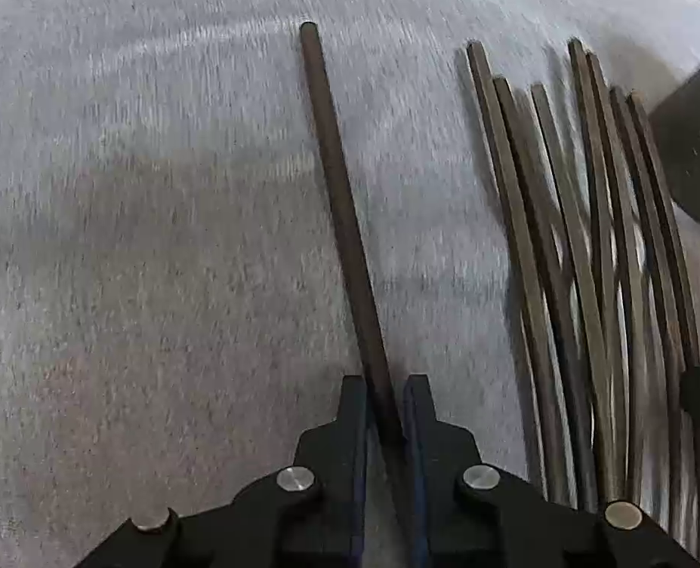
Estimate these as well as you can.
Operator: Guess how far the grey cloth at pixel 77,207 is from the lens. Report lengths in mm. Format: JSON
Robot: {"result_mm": 127}
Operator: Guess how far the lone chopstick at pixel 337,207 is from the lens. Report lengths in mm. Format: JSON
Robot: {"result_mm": 141}
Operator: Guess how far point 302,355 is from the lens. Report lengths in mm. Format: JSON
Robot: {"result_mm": 127}
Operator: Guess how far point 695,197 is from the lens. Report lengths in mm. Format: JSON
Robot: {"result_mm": 162}
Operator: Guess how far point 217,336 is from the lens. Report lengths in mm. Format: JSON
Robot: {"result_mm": 124}
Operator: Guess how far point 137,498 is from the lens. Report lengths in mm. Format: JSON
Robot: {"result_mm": 107}
